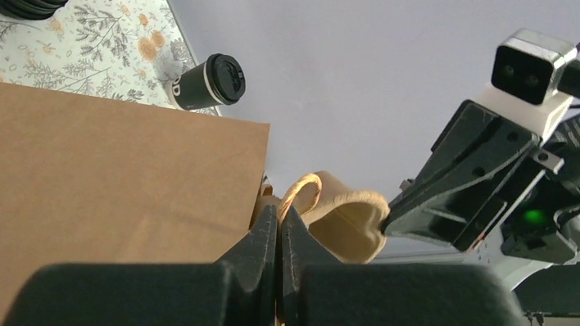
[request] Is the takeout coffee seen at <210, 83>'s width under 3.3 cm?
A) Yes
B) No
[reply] B) No
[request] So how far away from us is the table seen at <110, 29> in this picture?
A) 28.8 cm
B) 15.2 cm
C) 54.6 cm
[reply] C) 54.6 cm
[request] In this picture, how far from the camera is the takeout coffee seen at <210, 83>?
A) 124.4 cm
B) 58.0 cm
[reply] B) 58.0 cm
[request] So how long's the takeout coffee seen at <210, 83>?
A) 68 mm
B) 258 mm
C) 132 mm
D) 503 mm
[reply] C) 132 mm
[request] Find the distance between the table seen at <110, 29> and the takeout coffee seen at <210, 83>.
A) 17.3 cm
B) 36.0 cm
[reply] A) 17.3 cm
